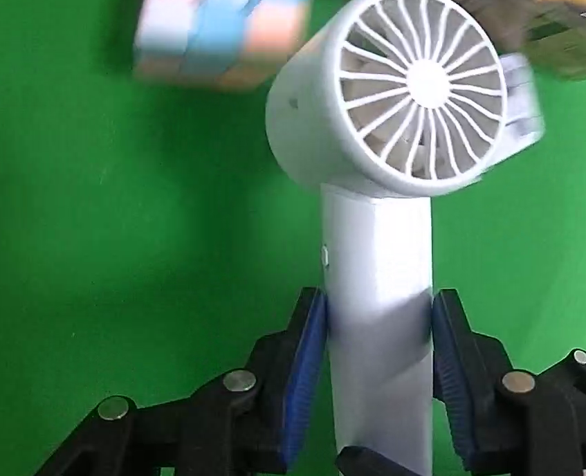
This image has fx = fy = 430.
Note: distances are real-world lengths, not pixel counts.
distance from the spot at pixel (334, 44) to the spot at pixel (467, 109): 39 mm
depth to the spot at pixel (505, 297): 264 mm
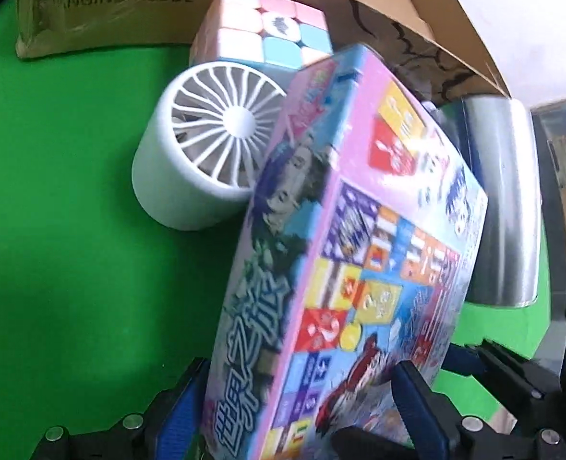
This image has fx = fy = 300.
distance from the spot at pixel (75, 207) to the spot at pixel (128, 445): 105 mm
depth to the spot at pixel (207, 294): 137 mm
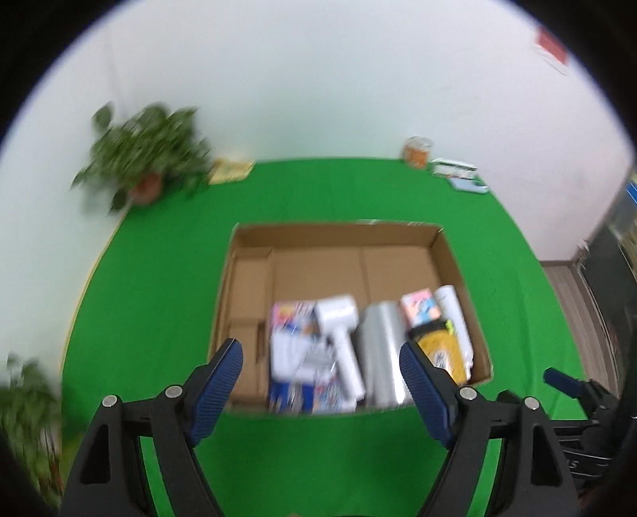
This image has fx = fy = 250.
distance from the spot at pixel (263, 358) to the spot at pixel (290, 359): 45 mm
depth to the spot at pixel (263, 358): 361 mm
